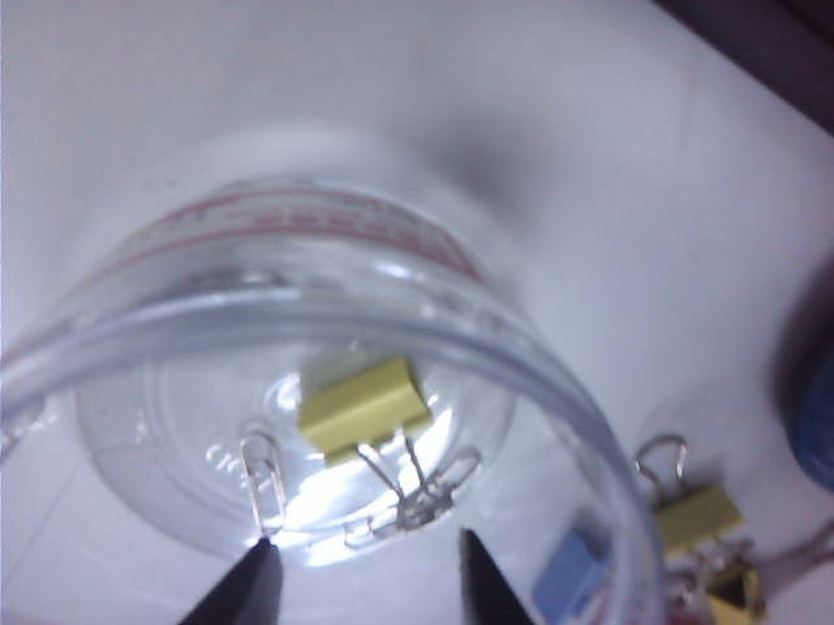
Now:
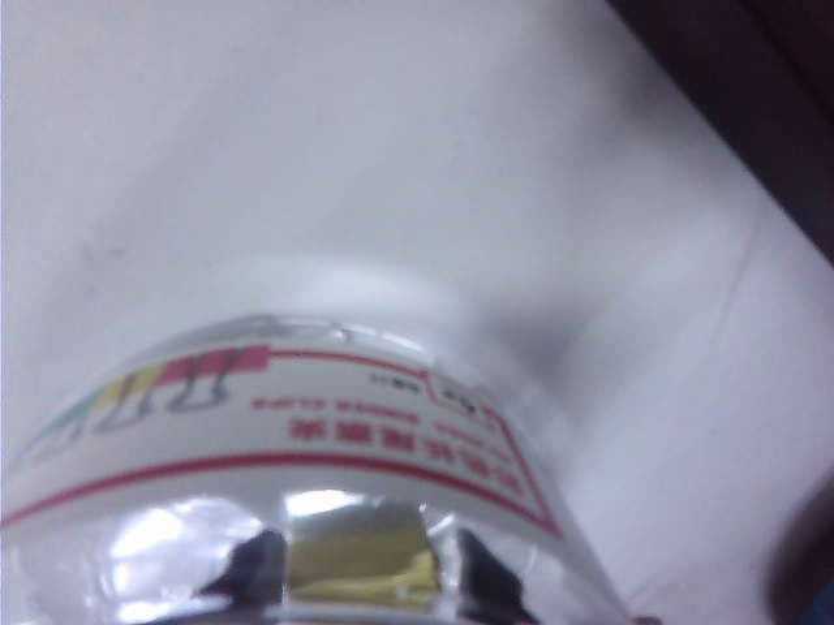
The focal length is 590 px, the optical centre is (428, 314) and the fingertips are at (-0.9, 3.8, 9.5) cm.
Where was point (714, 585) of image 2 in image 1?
[725, 394]
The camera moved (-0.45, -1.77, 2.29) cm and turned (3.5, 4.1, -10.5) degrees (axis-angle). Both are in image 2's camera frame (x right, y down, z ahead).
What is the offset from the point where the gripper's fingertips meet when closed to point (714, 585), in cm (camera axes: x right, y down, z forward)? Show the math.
Match in image 1: (725, 394)
Lens distortion: small
Without the rotation = (725, 394) rotated by (-3.5, -4.1, 10.5) degrees = (655, 476)
Disparity in y = 476 - 585 = -109 px
Pixels from centre = 476 - 314 = 162 px
Depth = (focal length * move down - pixels from centre * move ahead) / disparity = (590 * (-1.77) - 162 * 2.29) / (-109) = (-1044.3 - 370.98) / (-109) = -1415.28 / (-109) = 13.0 cm
Right of the camera = (x - centre x) * depth / focal length = (714 - 428) * 13.0 / 590 = 6.3 cm
Down from the camera = (y - centre y) * depth / focal length = (585 - 314) * 13.0 / 590 = 6.0 cm
Offset = (right, down, depth) - fingertips = (6.3, 6.0, 13.0) - (-0.9, 3.8, 9.5) = (7.2, 2.2, 3.5) cm
If I closed now, would that point be between the fingertips? no
